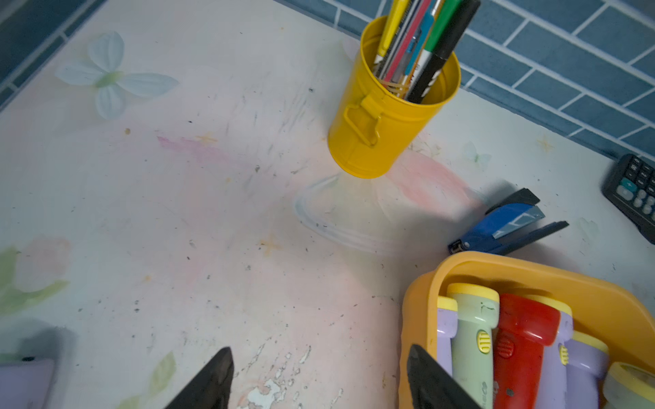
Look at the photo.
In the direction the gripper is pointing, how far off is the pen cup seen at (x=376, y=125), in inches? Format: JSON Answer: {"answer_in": 6.1}
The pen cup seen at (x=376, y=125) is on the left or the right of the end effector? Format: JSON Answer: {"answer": "right"}
